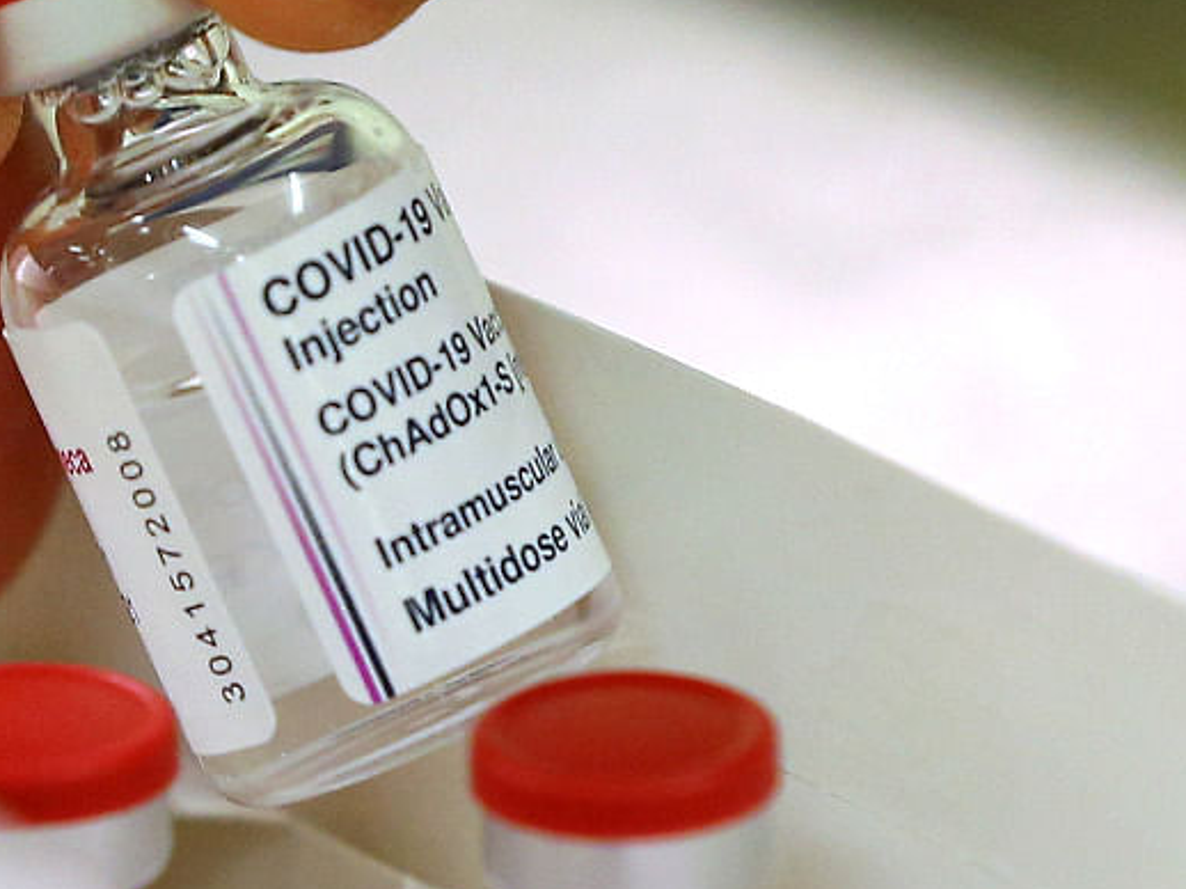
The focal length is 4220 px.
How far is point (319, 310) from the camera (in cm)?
24.3
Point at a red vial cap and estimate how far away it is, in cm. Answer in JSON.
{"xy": [35, 738], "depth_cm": 23.7}
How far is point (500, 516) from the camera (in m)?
0.250
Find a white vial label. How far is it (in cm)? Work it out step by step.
Pixel: (390, 441)
Edges: (307, 230), (477, 658)
Size in pixels = √((477 - 307)² + (658 - 230)²) = 461 px
Real size ≈ 2.7 cm
Distance = focal length · real size / size in pixels = 4220 · 2.7 / 461 = 24.7 cm
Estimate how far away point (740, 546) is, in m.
0.259
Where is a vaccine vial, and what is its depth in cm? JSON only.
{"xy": [266, 372], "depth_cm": 24.3}
